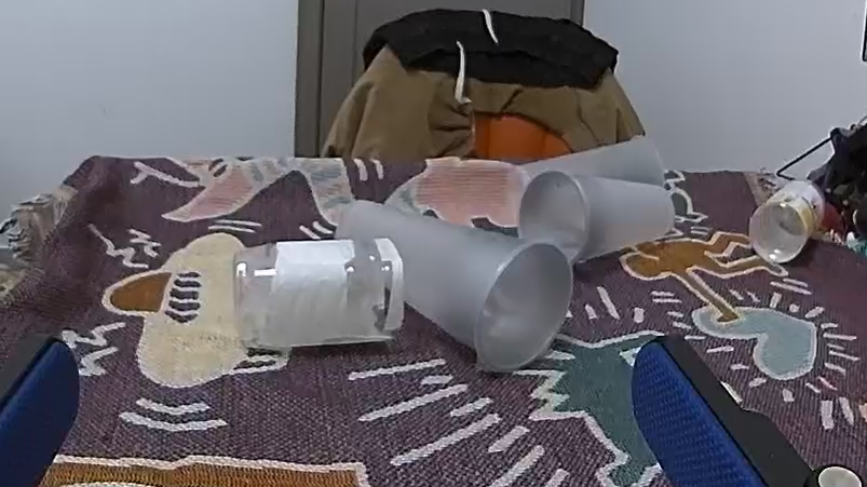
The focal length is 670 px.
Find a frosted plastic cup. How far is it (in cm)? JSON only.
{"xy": [588, 215], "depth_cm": 50.1}
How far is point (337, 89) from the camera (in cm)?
193.0
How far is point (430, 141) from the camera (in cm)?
127.0
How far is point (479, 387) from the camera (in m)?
0.38
